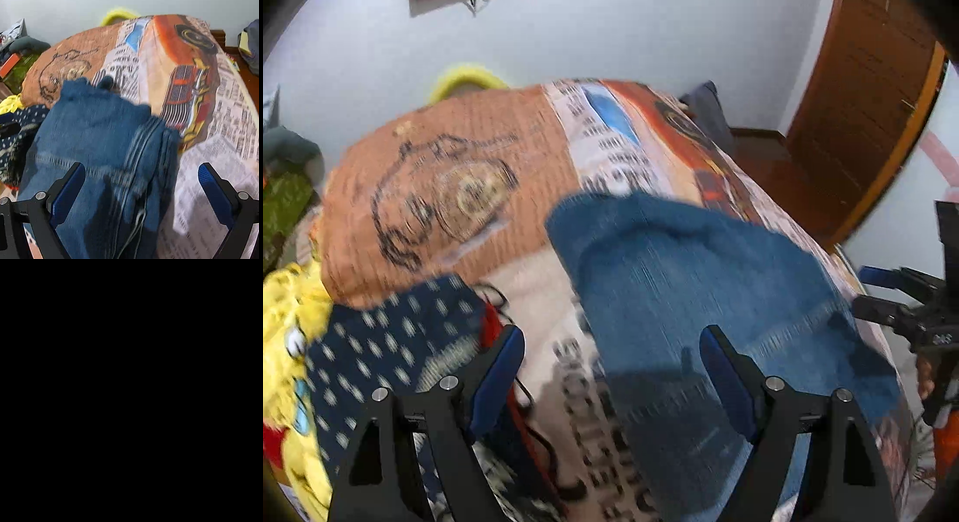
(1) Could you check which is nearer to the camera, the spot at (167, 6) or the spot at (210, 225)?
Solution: The spot at (210, 225).
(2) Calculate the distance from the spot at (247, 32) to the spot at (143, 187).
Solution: Roughly 130.3 cm.
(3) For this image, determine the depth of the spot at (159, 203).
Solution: Roughly 13.9 cm.
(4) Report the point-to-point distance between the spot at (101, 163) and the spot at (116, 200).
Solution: Roughly 4.5 cm.
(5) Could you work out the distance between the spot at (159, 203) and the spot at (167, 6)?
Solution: Roughly 125.4 cm.
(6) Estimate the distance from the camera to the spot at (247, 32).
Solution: Roughly 67.2 cm.
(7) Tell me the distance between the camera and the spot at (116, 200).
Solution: Roughly 12.7 cm.
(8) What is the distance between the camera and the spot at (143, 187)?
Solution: Roughly 13.4 cm.
